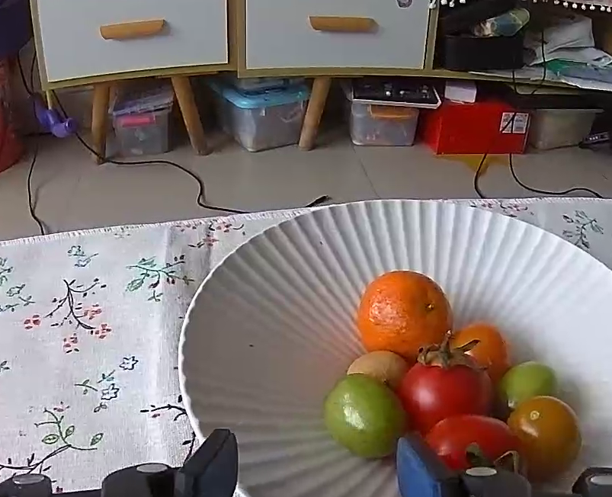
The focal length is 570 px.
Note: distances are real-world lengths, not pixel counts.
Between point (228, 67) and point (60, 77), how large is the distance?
32.9 cm

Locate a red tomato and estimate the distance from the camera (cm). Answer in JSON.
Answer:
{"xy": [445, 392], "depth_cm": 19.2}

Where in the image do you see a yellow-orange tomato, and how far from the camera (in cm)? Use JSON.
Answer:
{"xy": [544, 429], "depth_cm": 17.3}

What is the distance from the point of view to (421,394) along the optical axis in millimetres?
195

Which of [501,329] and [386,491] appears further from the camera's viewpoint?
[501,329]

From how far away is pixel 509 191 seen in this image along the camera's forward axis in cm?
110.3

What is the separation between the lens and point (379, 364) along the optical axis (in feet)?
0.72

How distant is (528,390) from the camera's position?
7.94 inches

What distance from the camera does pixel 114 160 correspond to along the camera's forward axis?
3.800 ft

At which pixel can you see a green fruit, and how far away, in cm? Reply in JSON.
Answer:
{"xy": [362, 415], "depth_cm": 19.0}

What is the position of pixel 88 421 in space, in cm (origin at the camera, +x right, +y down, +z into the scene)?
(-9.6, 7.4, 22.9)

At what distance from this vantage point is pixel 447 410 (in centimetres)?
18.9

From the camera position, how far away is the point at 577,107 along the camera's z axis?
1.23m

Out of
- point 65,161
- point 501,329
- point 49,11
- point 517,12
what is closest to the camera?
point 501,329

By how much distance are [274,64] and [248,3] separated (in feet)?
0.45

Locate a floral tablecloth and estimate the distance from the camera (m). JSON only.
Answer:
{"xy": [28, 326], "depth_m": 0.278}

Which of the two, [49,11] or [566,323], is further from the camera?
[49,11]

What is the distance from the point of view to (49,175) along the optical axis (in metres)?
1.11

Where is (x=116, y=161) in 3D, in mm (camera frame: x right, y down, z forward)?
(-401, -191, 1152)

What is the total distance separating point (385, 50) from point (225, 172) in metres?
0.40

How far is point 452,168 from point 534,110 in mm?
259
